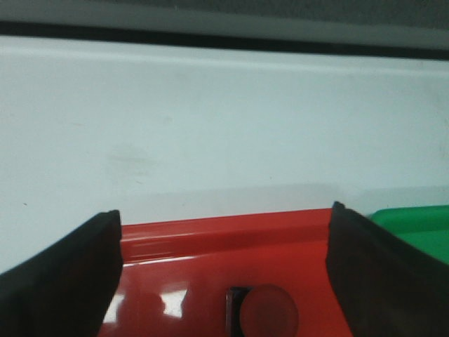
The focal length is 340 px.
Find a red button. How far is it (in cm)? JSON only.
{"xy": [269, 312], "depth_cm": 21.8}
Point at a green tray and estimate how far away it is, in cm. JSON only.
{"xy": [421, 226], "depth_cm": 34.2}
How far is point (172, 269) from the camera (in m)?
0.29
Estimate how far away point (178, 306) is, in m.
0.28
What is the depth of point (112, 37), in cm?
36.1
